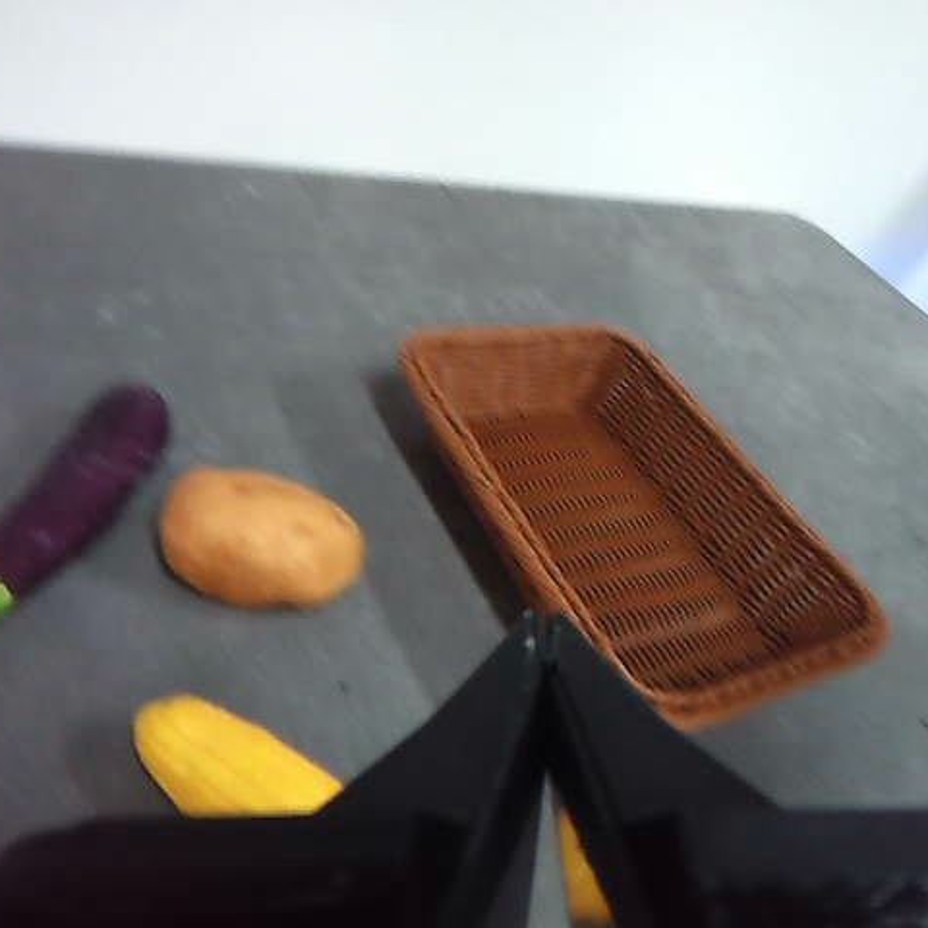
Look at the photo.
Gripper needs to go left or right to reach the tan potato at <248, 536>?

Left.

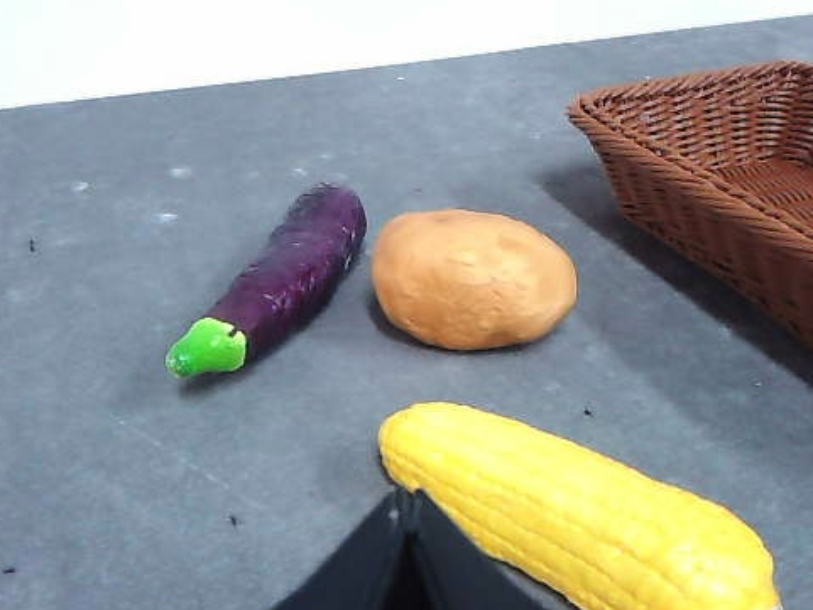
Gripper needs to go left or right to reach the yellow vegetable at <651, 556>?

Right.

